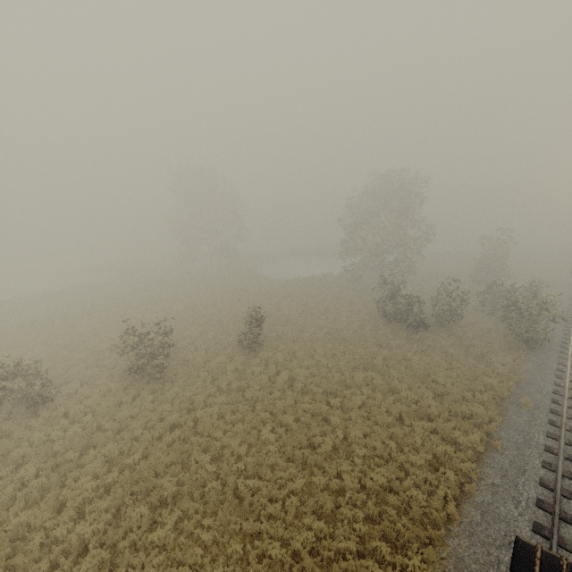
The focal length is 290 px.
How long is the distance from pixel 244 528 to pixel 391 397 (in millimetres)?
9460

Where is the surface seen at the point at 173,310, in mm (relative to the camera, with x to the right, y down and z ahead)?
(-11398, 2498, 29062)

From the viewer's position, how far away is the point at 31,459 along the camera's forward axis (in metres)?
11.7

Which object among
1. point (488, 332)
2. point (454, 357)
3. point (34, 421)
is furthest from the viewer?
point (488, 332)

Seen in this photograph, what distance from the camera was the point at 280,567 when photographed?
8234 mm

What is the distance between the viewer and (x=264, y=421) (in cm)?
1392

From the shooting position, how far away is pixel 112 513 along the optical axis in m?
9.70

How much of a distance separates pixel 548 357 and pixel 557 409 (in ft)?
21.8

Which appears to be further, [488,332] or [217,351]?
[488,332]

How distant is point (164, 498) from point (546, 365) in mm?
21996

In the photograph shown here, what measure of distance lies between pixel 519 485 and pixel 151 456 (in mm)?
14088

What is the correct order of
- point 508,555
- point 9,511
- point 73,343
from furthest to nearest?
point 73,343
point 9,511
point 508,555

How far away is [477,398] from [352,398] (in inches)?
264

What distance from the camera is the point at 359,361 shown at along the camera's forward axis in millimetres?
18938

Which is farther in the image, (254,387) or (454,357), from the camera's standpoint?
(454,357)

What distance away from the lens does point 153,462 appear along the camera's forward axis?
11312mm

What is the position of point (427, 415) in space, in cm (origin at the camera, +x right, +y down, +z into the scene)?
(707, 645, 1427)

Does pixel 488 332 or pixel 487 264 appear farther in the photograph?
pixel 487 264
